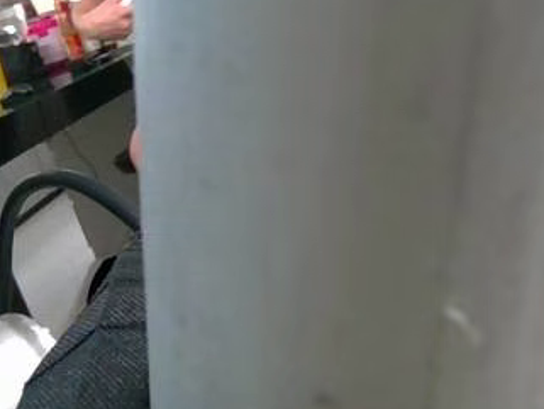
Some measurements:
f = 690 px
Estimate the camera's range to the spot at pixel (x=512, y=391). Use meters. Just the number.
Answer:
0.055
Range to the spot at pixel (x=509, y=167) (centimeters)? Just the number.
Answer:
4.8
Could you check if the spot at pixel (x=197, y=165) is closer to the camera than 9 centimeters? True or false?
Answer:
true
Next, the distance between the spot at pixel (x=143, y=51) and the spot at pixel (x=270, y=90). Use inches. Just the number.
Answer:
0.5
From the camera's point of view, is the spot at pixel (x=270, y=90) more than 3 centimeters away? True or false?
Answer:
true
